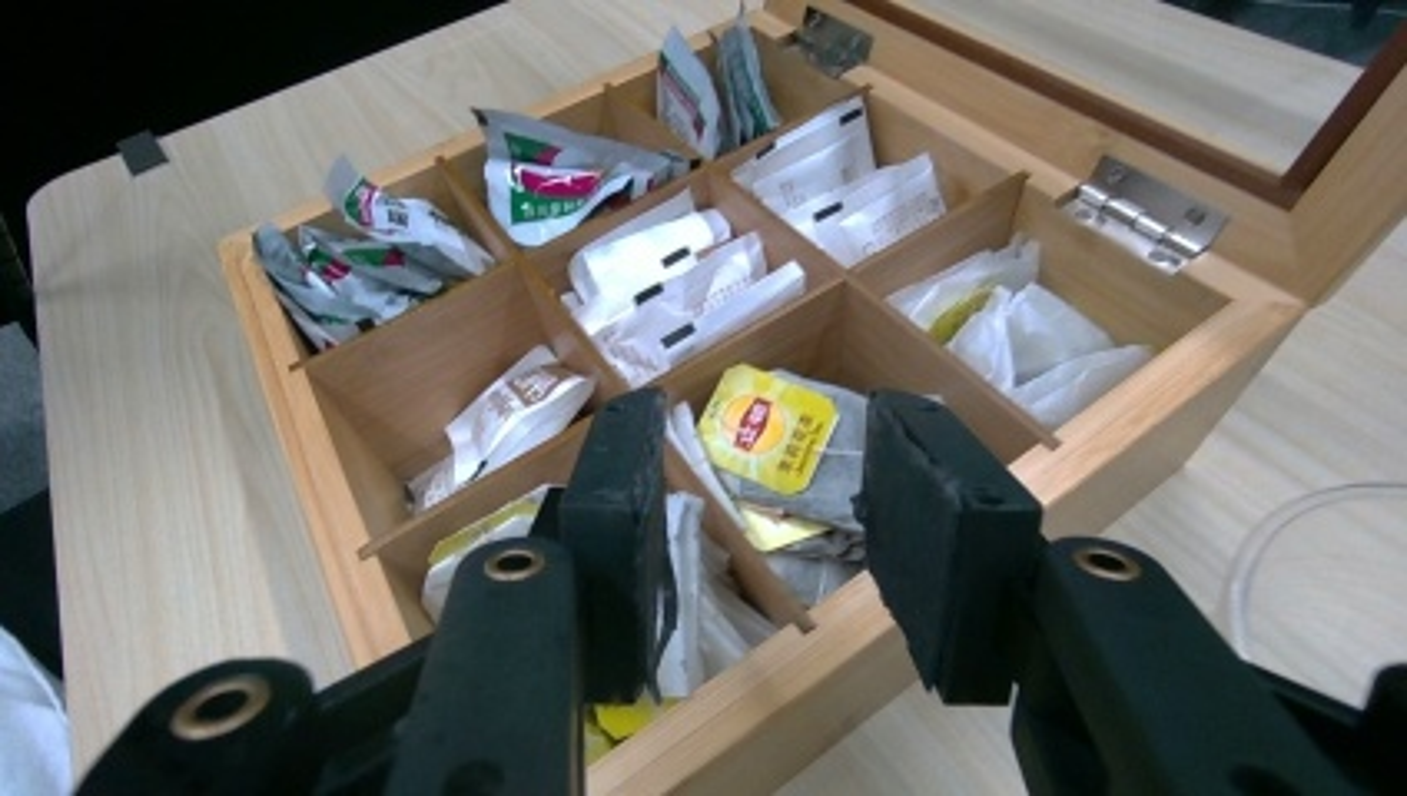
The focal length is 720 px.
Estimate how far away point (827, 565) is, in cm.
18.2
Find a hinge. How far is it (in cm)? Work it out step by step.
Pixel: (1166, 223)
Endpoints: (1090, 181), (1204, 249)
Apparent size = √((1204 - 1090)² + (249 - 181)²) = 133 px
True size ≈ 3.6 cm
Depth = focal length × true size / apparent size = 720 × 3.6 / 133 = 19.5 cm
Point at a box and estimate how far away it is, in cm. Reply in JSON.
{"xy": [1202, 293], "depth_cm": 18.5}
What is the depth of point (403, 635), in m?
0.149
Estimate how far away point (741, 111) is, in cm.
25.3
